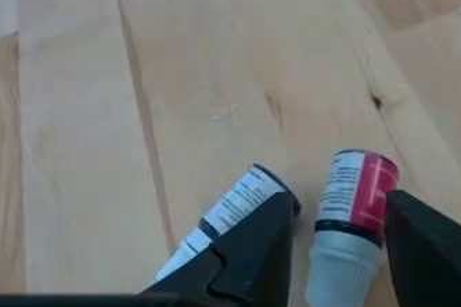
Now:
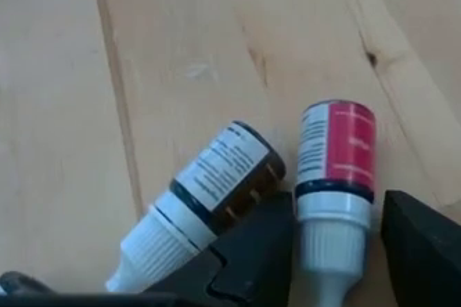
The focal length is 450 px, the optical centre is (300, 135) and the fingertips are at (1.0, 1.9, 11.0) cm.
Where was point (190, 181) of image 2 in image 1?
[216, 220]
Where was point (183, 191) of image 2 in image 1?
[210, 229]
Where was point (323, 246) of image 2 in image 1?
[337, 283]
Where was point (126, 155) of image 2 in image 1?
[157, 194]
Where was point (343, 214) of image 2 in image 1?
[357, 256]
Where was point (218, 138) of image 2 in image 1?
[240, 181]
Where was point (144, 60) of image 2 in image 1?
[171, 104]
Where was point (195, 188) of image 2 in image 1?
[221, 226]
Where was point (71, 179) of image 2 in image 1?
[108, 215]
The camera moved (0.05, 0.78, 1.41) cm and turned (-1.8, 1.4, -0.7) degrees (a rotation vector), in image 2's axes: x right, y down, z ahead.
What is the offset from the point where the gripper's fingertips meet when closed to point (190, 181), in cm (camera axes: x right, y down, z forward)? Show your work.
Same point in image 1: (216, 220)
Lens distortion: small
With the camera's turn undone = (216, 220) rotated by (1.8, -1.4, 0.7) degrees = (204, 205)
Parallax in y = 205 − 181 = 24 px
Pixels from centre = 205 − 135 = 70 px
Depth = (focal length × move down − pixels from centre × move ahead) ÷ parallax = (450 × 0.78 − 70 × 1.41) ÷ 24 = (351 − 98.7) ÷ 24 = 252.3 ÷ 24 = 10.5 cm
Right of the camera = (x − centre x) × depth ÷ focal length = (190 − 300) × 10.5 ÷ 450 = -2.6 cm
Down from the camera = (y − centre y) × depth ÷ focal length = (181 − 135) × 10.5 ÷ 450 = 1.1 cm
From the fingertips = (right, down, depth) − fingertips = (-2.6, 1.1, 10.5) − (1.0, 1.9, 11.0) = (-3.6, -0.8, -0.5) cm
Would the fingertips close on that exact spot? maybe
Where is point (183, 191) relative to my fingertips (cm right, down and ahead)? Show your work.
Same point in image 1: (210, 229)
Lens distortion: small
With the camera's turn undone = (210, 229) rotated by (1.8, -1.4, 0.7) degrees = (198, 214)
Parallax in y = 214 − 191 = 23 px
Pixels from centre = 214 − 135 = 79 px
Depth = (focal length × move down − pixels from centre × move ahead) ÷ parallax = (450 × 0.78 − 79 × 1.41) ÷ 23 = (351 − 111.39) ÷ 23 = 239.61 ÷ 23 = 10.4 cm
Right of the camera = (x − centre x) × depth ÷ focal length = (183 − 300) × 10.4 ÷ 450 = -2.7 cm
Down from the camera = (y − centre y) × depth ÷ focal length = (191 − 135) × 10.4 ÷ 450 = 1.3 cm
From the fingertips = (right, down, depth) − fingertips = (-2.7, 1.3, 10.4) − (1.0, 1.9, 11.0) = (-3.7, -0.6, -0.6) cm
Would the fingertips close on that exact spot? maybe
